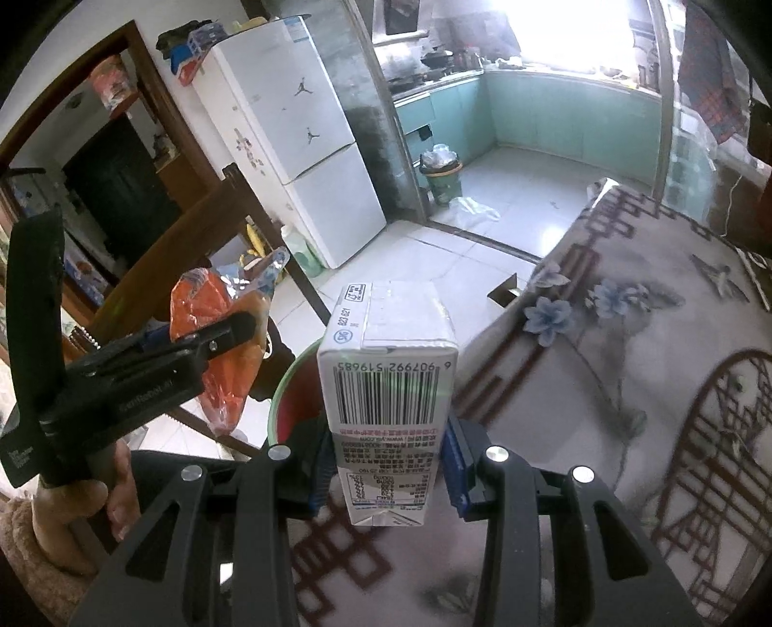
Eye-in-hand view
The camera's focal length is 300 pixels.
Can I get the width of the milk carton at x=386, y=386 (cm)? Leave out the unit.
Answer:
3.8
In three-dimensional space, how far apart are the milk carton at x=386, y=386 and the bin at x=295, y=386 (cm)? Leave out the unit.
Answer:
42.7
